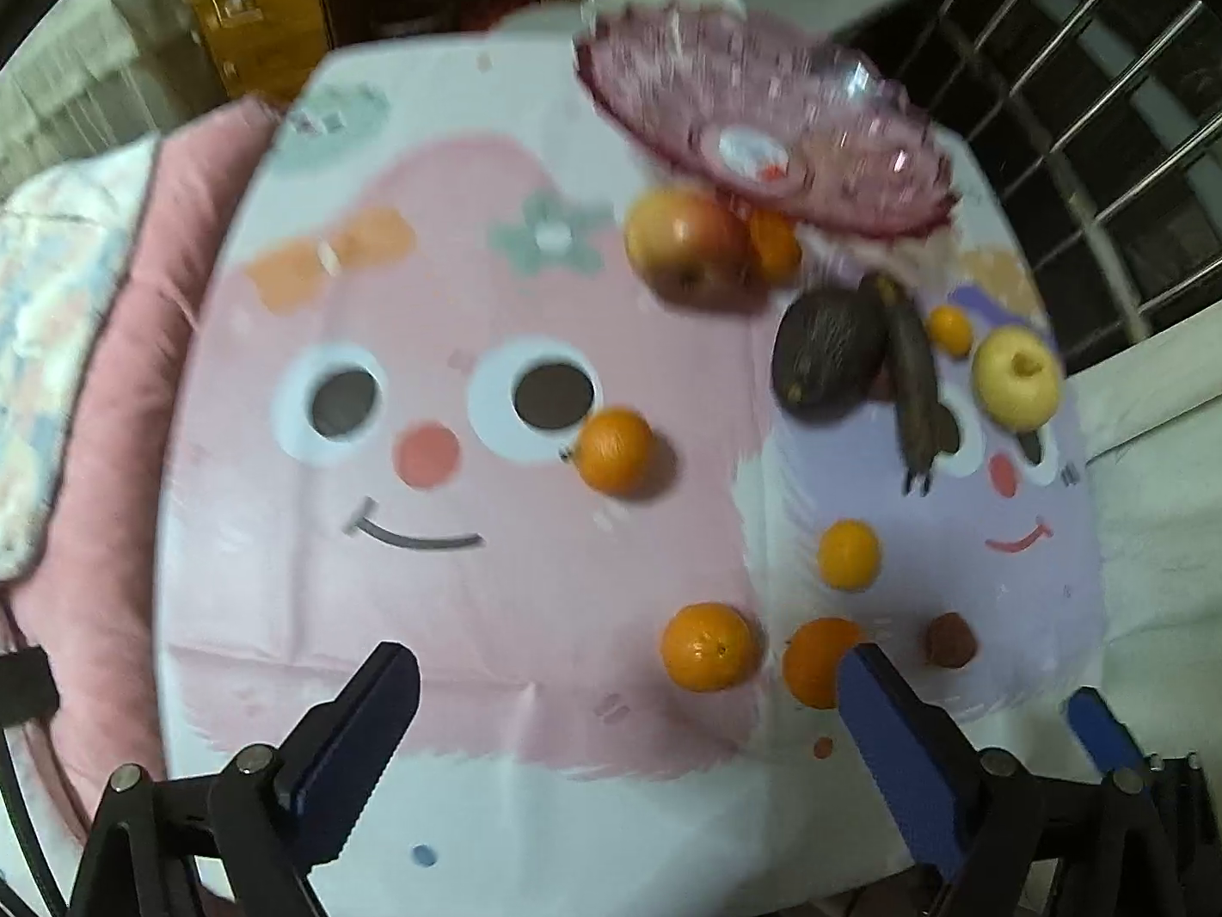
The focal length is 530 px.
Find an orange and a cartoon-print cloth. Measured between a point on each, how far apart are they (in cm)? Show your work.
Orange: at (709, 650), depth ≈ 21.5 cm
Cartoon-print cloth: at (427, 298), depth ≈ 26.4 cm
Difference in the image plane ≈ 22.7 cm
Depth difference = 26.4 − 21.5 = 4.9 cm
Distance = √(difference in the image plane² + depth difference²) = √(22.7² + 4.9²) = 23.2 cm
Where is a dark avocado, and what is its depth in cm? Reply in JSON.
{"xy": [829, 344], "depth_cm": 24.0}
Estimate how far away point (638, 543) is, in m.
0.254
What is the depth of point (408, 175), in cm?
28.0
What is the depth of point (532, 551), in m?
0.245
